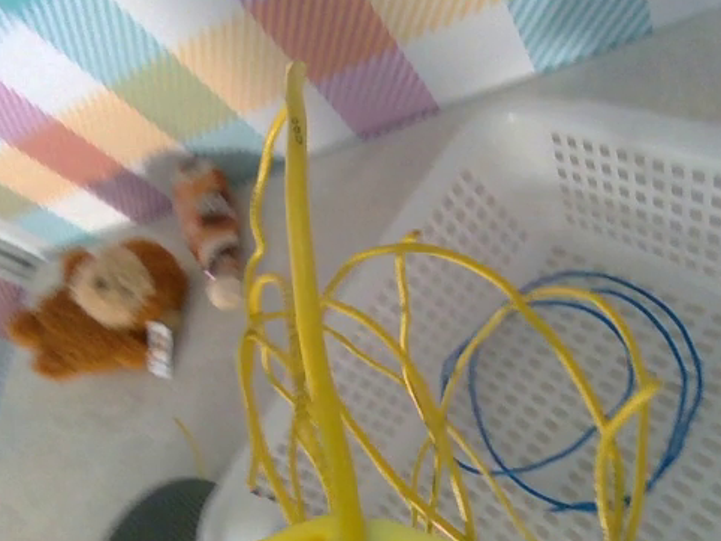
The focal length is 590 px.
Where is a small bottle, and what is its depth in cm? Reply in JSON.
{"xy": [205, 212], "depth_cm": 58.8}
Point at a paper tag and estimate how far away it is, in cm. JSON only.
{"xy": [159, 332], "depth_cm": 61.0}
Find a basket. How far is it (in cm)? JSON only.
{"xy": [714, 218], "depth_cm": 30.4}
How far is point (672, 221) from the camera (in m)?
0.328
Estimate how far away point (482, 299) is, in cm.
41.5
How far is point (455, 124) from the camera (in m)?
0.512
